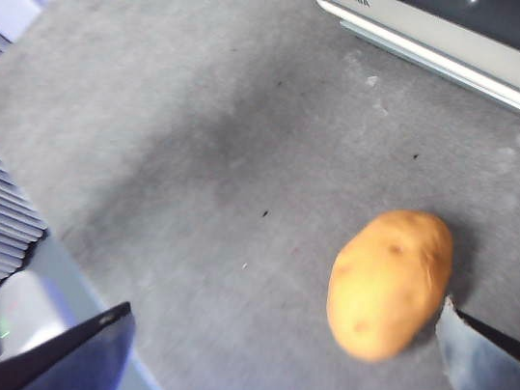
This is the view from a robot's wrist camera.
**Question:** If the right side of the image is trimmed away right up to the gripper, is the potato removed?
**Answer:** yes

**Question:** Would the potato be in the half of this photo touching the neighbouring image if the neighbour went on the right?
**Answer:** yes

